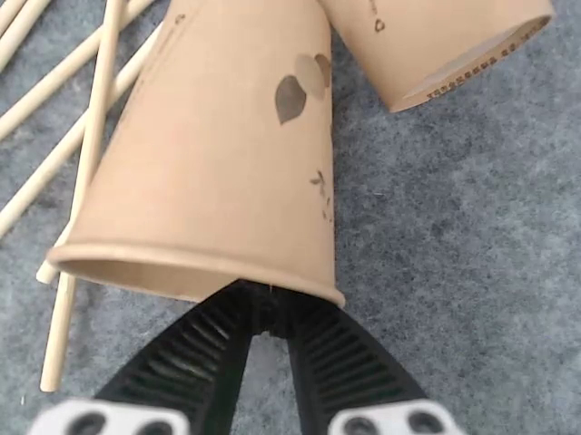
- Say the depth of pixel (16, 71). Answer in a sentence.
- Pixel (16, 71) sits 6.4 inches from the camera.
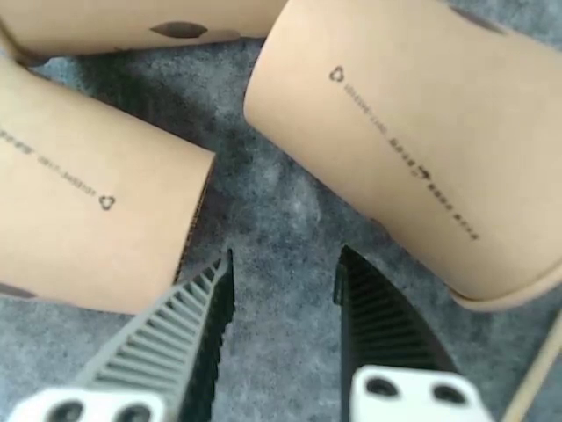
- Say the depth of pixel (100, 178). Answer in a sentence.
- Pixel (100, 178) sits 3.6 inches from the camera.
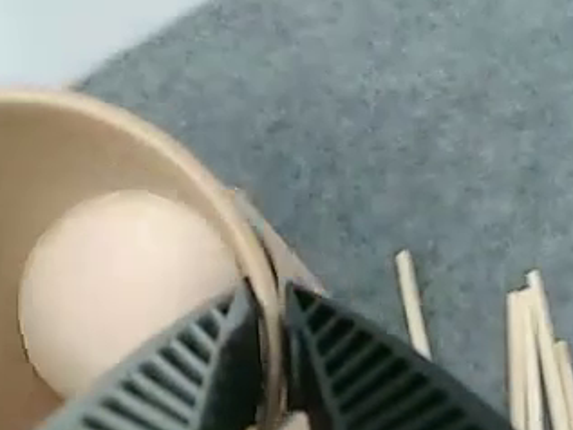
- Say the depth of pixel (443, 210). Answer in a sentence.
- Pixel (443, 210) sits 14.5 inches from the camera.
